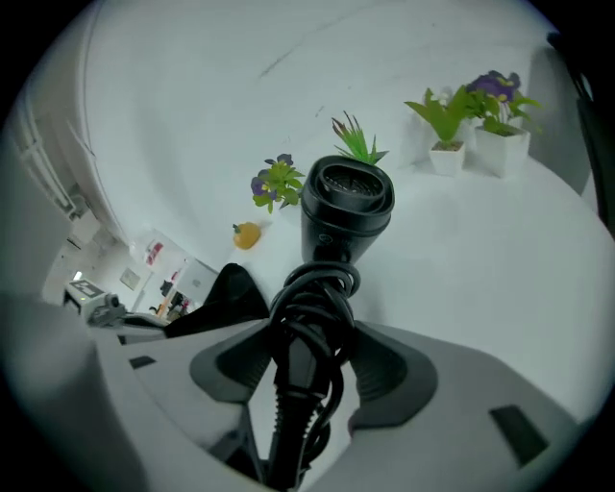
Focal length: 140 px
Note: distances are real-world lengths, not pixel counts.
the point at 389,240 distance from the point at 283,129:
30.3cm
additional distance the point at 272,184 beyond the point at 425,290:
13.1cm
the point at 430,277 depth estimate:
12.0cm
